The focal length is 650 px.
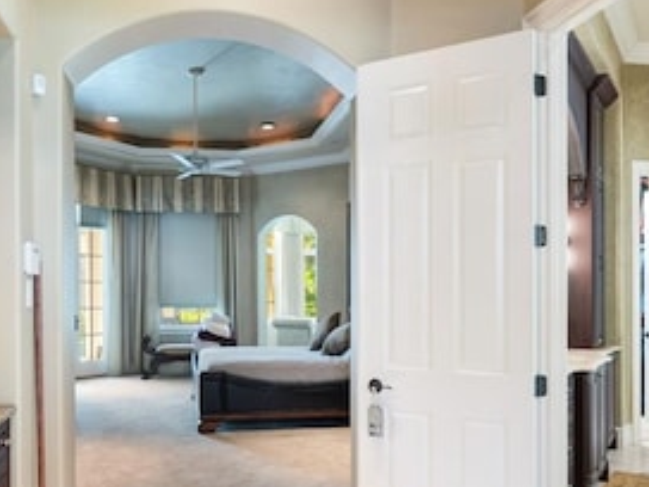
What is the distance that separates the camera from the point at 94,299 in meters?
9.22

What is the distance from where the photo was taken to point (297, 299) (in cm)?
1005

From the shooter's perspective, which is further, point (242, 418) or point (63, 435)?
point (242, 418)

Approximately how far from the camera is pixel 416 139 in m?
2.91

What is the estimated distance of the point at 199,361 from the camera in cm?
640

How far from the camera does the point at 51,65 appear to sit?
2.83 meters

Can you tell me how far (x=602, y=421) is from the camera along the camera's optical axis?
14.5 feet

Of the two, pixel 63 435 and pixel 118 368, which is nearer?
pixel 63 435

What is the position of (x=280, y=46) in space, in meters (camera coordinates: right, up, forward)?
(-0.24, 1.00, 3.34)

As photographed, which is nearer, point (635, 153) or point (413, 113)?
point (413, 113)

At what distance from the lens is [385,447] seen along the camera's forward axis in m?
2.93

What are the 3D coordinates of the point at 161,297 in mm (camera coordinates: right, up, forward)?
(-2553, -838, 9719)

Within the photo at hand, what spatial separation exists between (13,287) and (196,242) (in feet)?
24.4

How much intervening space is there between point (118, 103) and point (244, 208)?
3.05m

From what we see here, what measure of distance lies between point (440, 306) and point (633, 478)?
277 centimetres

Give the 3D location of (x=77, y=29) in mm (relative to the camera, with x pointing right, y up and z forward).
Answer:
(-1125, 958, 2864)

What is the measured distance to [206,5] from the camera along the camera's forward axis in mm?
2983

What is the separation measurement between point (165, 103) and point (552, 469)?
599cm

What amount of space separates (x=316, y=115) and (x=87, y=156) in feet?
10.8

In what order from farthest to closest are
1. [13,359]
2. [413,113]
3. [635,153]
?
[635,153] → [413,113] → [13,359]

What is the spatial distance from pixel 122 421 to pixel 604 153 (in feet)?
16.6

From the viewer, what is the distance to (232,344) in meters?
8.26

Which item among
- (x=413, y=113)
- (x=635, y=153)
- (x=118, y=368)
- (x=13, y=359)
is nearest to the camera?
(x=13, y=359)
